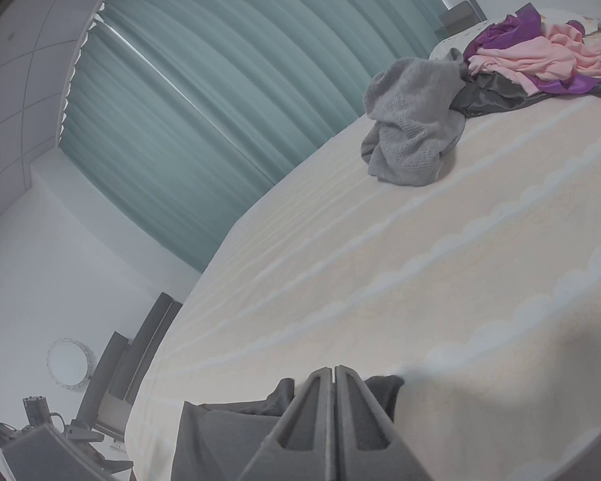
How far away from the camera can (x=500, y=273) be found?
0.091 metres

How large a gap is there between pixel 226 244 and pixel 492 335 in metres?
1.171

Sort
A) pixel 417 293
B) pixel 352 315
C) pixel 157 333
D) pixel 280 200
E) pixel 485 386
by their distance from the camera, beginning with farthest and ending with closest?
pixel 157 333 → pixel 280 200 → pixel 352 315 → pixel 417 293 → pixel 485 386

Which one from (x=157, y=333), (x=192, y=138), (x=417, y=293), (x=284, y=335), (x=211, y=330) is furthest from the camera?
(x=157, y=333)

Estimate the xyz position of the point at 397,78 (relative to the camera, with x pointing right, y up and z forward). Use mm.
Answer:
(121, 221, 220)

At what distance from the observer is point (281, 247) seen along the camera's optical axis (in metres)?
0.403

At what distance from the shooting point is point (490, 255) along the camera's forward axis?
0.338 ft

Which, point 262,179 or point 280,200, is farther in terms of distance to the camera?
point 262,179

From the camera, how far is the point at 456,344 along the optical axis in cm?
8.8

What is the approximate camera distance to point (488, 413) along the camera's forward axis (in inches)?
2.01

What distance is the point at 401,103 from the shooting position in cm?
20.3

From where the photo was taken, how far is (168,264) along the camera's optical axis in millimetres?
2251

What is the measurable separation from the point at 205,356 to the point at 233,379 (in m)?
0.147

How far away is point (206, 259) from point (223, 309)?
2.163 meters

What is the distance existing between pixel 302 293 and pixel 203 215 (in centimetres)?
199.7

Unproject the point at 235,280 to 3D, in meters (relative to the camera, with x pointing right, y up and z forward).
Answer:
(-0.163, -0.096, 0.501)

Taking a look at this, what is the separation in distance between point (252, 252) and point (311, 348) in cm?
40.9

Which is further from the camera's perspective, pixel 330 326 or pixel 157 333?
pixel 157 333

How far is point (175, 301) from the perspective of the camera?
2.139 meters

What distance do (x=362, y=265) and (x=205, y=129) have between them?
5.662ft

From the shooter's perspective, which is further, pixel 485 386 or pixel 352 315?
pixel 352 315

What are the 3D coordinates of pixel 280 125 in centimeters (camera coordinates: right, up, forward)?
(-15.5, 79.7, 136.8)

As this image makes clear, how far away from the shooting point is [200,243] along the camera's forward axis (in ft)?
7.264
